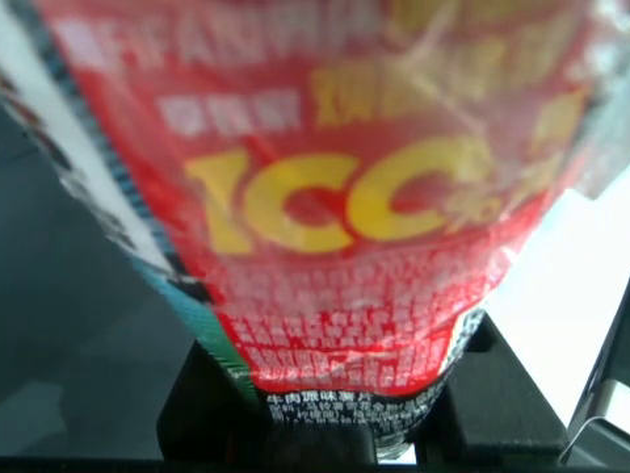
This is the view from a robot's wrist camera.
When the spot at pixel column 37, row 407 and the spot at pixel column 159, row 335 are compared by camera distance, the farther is the spot at pixel column 159, row 335.
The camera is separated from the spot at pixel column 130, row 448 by 0.222 m.
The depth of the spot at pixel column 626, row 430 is 0.350 m.
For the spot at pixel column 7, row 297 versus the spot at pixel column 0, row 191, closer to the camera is the spot at pixel column 7, row 297.
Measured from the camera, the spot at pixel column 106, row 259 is 0.283 m away.
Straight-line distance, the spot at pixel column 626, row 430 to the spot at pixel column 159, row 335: 0.370 m.
